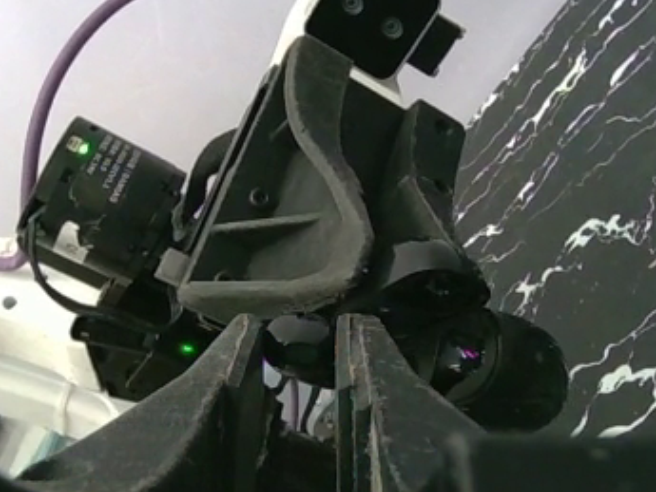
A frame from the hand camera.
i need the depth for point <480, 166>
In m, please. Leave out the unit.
0.606
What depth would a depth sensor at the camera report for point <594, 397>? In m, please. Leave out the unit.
0.366
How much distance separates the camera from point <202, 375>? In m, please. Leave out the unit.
0.106
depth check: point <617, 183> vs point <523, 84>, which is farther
point <523, 84>
